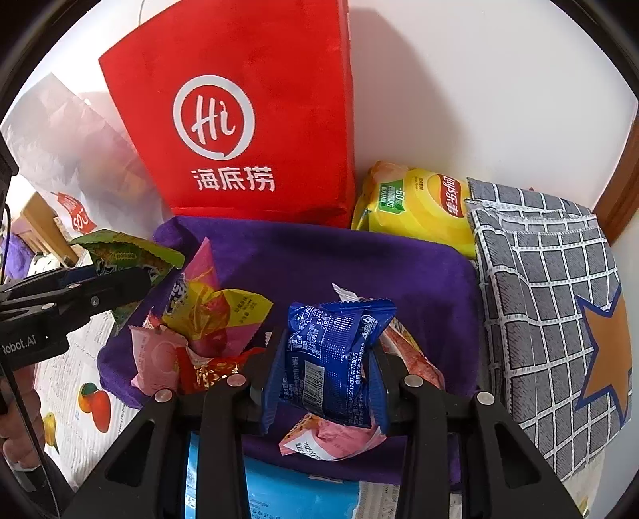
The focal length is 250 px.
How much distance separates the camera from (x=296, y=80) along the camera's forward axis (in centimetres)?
12.6

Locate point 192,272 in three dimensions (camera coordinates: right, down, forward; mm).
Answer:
(-106, 1, 178)

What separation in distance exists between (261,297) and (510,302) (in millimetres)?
201

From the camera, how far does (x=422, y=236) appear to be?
0.755 ft

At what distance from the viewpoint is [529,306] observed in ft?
0.552

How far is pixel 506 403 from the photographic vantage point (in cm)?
12.3

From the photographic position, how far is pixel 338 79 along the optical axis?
0.121 meters

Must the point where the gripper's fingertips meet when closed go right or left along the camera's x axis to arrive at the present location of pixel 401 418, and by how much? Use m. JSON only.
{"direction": "right", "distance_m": 0.023}

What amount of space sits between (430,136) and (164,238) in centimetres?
34.0

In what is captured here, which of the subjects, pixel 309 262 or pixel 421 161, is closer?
pixel 309 262

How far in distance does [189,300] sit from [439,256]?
21.9 centimetres

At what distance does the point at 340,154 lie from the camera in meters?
0.172

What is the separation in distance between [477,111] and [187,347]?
37.4 centimetres

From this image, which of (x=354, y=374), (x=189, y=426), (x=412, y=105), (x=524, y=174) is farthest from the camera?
(x=524, y=174)

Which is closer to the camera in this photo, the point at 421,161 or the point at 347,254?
the point at 347,254

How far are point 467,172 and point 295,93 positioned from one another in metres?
0.251

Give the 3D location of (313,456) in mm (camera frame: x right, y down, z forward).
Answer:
(-7, 112, 118)

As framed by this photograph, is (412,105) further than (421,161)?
No

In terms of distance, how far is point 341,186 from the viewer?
200mm

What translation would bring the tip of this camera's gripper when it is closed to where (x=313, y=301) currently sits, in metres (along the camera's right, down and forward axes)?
(-0.011, -0.009, 0.097)

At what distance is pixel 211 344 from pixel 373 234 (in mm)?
176

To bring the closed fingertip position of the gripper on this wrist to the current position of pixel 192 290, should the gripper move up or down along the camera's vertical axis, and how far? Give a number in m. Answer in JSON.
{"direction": "up", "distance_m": 0.022}

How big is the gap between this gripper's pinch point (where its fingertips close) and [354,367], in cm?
3.9

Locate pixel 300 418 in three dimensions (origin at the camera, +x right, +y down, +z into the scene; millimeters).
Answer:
(-19, 116, 168)

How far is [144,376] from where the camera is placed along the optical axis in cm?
14.2

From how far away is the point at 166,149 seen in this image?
0.613ft

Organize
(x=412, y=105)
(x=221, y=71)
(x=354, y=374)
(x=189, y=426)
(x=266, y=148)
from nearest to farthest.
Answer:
(x=189, y=426) < (x=354, y=374) < (x=221, y=71) < (x=266, y=148) < (x=412, y=105)
